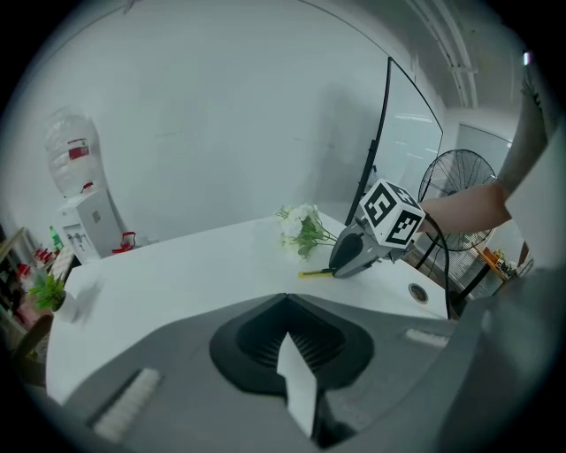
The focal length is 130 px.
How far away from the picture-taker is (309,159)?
2.705 feet

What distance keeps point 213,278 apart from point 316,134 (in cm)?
92.8

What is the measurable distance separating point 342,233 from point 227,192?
2.375 ft

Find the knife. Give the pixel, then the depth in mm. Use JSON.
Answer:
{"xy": [317, 274], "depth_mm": 279}

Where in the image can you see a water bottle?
[72,158]

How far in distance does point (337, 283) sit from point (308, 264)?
0.264 feet

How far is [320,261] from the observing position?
0.323 m

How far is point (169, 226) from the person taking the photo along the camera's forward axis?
74.8 cm

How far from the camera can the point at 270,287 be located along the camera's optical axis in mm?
243

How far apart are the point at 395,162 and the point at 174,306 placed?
3.944ft

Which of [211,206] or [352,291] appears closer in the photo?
[352,291]

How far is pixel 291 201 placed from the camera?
3.143ft

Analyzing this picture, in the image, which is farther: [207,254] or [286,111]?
[286,111]

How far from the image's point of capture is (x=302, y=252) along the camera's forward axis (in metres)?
0.279

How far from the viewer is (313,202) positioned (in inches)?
40.23

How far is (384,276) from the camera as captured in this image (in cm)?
29.3

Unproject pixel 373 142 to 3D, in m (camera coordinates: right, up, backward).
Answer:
(0.485, 0.462, -0.569)

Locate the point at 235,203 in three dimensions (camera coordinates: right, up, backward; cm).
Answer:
(-31.4, 15.8, -83.2)

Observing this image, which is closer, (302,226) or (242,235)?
(302,226)
